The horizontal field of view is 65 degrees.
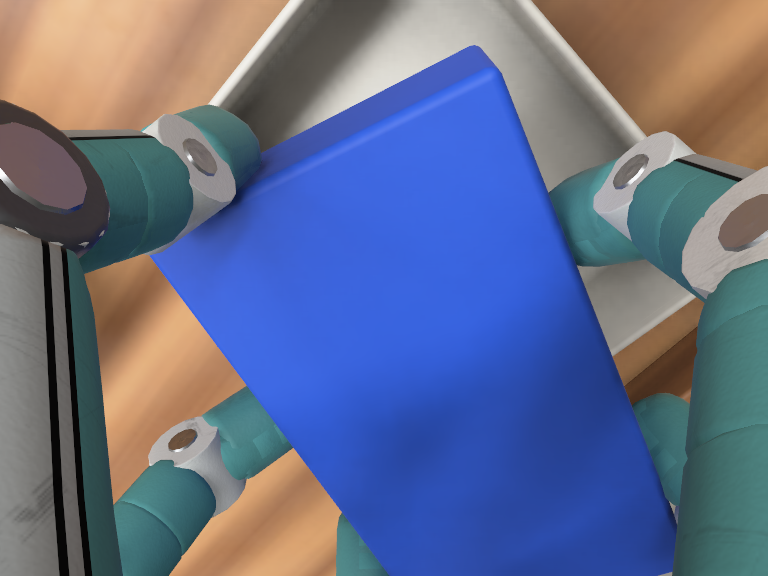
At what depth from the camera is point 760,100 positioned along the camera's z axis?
0.212 meters

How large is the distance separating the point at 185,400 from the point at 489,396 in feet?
0.654

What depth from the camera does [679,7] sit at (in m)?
0.198

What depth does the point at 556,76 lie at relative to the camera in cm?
20.6

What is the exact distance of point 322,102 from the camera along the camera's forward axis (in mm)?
213

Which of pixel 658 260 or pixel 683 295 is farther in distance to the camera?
pixel 683 295

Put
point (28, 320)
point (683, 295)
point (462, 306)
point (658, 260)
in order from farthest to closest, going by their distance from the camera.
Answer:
1. point (683, 295)
2. point (462, 306)
3. point (658, 260)
4. point (28, 320)

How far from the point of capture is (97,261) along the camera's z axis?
7.2 centimetres

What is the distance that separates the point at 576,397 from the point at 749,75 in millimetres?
155

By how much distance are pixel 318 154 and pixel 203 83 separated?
13.4 centimetres

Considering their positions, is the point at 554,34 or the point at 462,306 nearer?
the point at 462,306

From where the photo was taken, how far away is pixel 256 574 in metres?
0.343

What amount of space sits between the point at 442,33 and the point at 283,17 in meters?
0.065

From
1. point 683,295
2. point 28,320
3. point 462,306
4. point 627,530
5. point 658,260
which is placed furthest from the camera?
point 683,295

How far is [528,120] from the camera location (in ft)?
0.703

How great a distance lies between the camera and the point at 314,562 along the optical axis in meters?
0.337

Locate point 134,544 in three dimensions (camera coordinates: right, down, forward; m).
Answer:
(-0.046, 0.047, 0.112)

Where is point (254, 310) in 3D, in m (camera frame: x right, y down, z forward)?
(-0.025, 0.004, 0.115)

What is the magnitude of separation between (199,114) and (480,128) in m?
0.048

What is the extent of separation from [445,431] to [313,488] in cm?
20.1

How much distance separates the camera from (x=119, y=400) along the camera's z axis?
0.933 ft

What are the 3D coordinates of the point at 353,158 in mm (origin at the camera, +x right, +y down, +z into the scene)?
(-5, -22, 100)

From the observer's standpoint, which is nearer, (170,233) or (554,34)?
(170,233)
